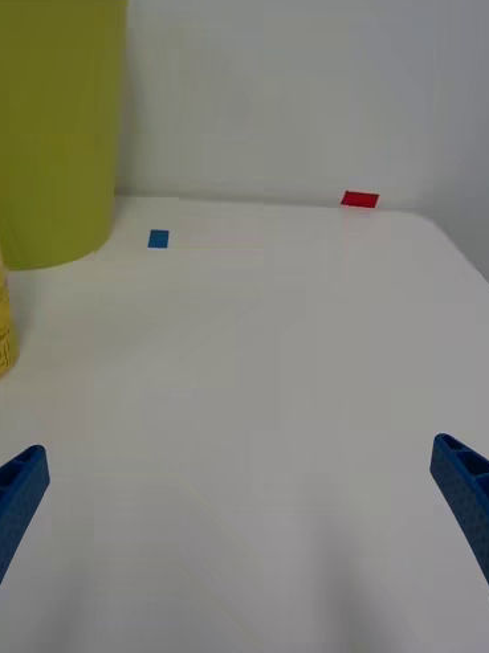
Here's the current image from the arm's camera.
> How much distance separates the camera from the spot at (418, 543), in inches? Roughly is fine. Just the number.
11
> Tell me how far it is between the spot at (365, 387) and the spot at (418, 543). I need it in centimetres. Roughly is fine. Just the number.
12
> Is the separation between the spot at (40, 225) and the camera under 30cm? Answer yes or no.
no
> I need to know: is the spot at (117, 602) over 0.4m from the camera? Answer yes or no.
no
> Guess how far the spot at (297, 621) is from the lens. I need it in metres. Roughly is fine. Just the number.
0.24
